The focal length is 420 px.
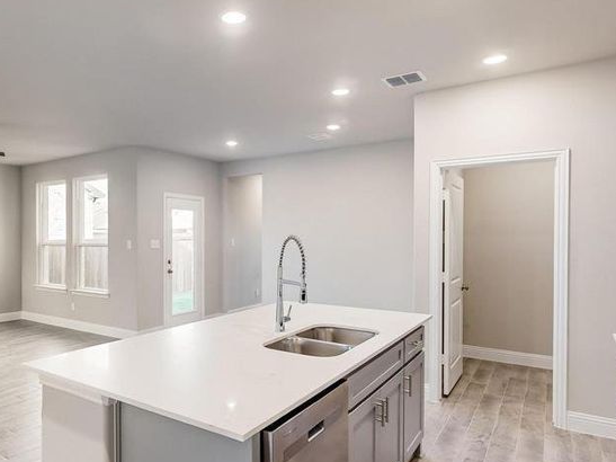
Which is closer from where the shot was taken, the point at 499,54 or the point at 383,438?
the point at 383,438

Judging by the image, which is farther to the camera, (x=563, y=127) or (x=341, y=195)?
(x=341, y=195)

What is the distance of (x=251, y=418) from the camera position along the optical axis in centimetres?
126

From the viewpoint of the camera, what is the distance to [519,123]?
137 inches

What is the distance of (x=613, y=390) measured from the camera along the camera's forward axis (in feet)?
10.4

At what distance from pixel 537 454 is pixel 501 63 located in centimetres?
277

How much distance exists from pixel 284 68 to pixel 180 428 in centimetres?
270

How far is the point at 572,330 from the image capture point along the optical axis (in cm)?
329

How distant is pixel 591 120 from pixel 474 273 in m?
2.42

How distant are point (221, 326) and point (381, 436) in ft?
3.65

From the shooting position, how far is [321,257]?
6332 millimetres

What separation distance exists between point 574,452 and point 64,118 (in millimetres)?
5457

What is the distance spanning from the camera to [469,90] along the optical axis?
366cm

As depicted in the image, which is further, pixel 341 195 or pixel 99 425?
pixel 341 195

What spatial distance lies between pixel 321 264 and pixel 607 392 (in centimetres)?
377

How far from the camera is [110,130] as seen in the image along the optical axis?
5.01 metres

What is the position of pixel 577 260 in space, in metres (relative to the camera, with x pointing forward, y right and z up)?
(3.28, 2.00, -0.23)

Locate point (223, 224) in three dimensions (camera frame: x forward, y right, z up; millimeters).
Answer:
(7472, -1540, 103)

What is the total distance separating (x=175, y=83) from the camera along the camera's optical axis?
139 inches

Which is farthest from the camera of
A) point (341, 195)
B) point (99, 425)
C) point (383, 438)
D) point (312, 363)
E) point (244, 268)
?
point (244, 268)

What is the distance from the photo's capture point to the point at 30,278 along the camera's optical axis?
7.20 m

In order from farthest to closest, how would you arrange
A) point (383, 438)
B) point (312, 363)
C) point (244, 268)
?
point (244, 268)
point (383, 438)
point (312, 363)

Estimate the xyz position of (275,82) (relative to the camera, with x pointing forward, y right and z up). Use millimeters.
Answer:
(3569, -290, 1245)
